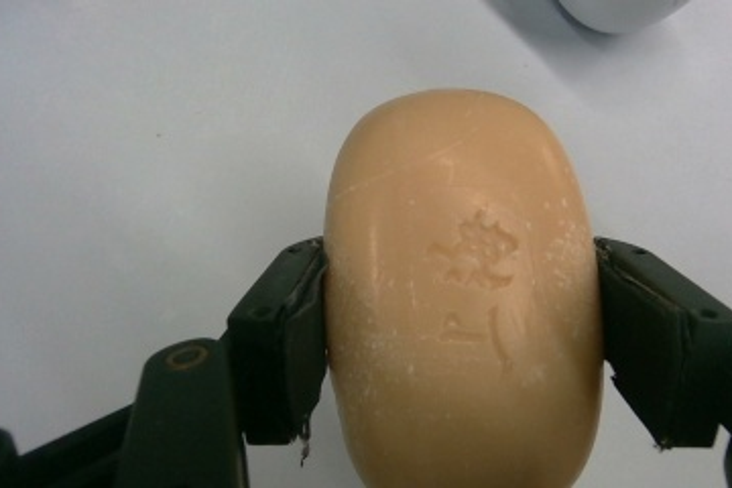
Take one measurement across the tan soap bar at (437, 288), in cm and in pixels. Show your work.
Physical size ≈ 5.3 cm
Endpoints: (326, 288), (596, 288)
Size in pixels = 596 - 326 = 270 px
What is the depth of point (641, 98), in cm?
24.4
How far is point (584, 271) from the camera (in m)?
0.085
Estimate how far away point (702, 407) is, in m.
0.070
